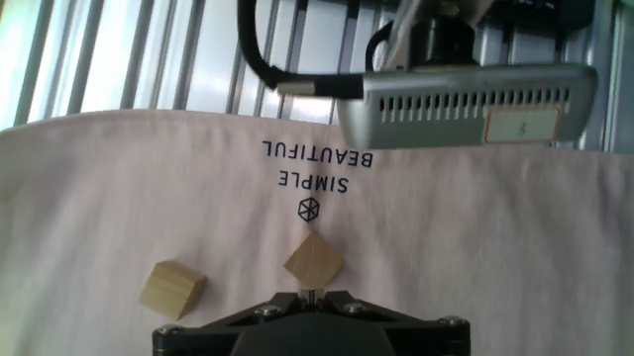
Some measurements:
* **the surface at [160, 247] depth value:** 0.331 m.
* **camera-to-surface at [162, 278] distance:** 0.302 m.
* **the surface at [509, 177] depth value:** 0.328 m.
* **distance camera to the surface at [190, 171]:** 0.335 m.
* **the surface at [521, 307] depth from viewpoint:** 0.320 m.
